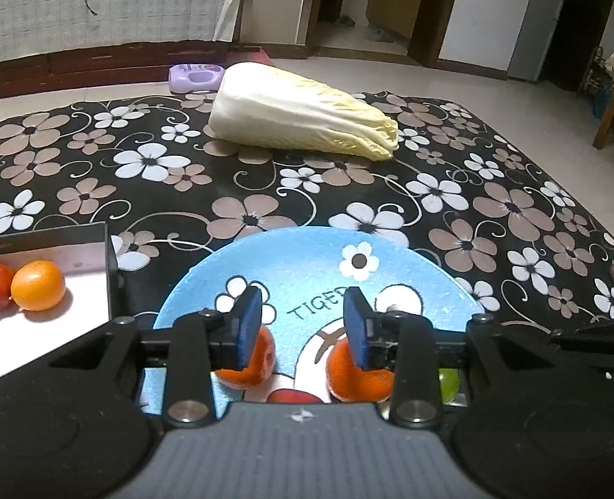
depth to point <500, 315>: 11 in.
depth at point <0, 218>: 10 in.
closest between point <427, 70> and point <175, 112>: Point <175, 112>.
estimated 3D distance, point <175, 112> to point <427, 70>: 97 in.
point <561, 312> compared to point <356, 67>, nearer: Point <561, 312>.
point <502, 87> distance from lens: 100 in.
